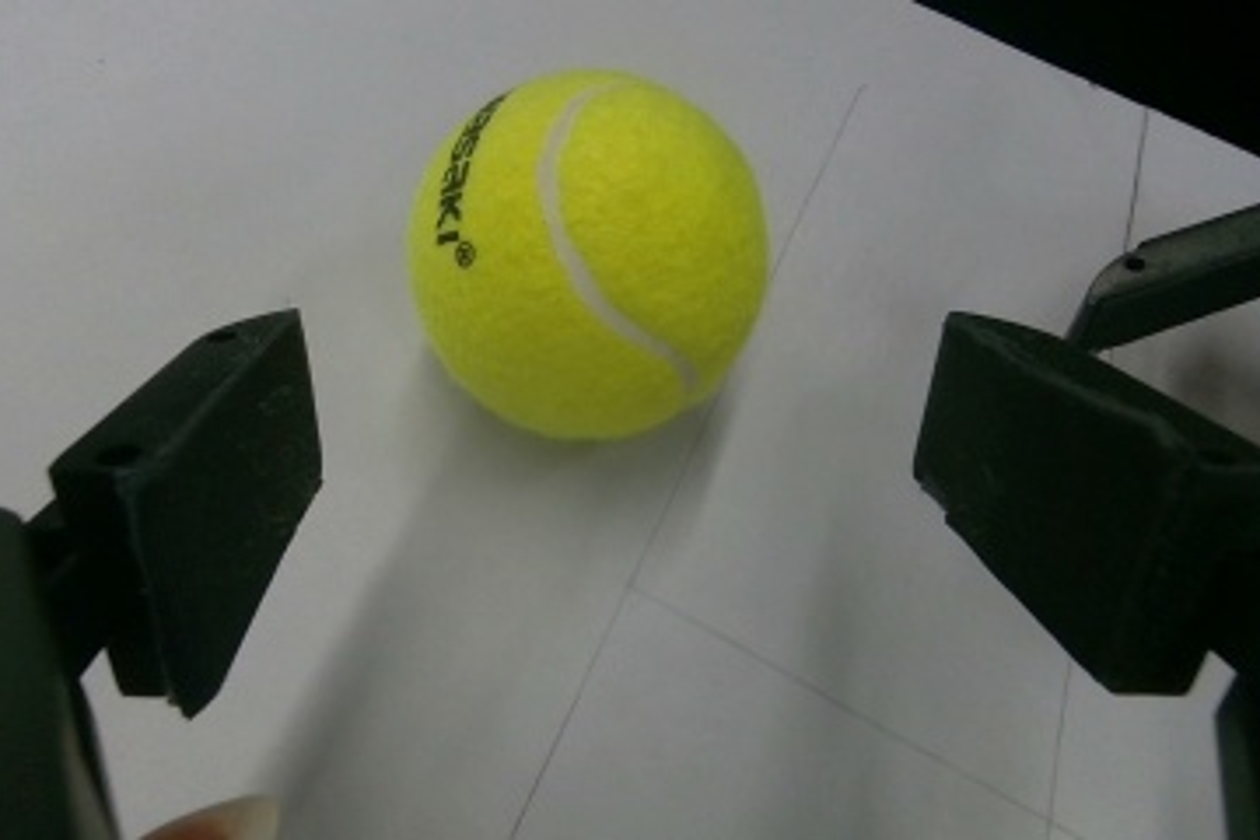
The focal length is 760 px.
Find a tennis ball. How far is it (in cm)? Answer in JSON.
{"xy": [589, 218], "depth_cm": 11.3}
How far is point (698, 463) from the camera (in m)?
0.170
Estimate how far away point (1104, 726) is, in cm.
15.8
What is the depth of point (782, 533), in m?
0.165
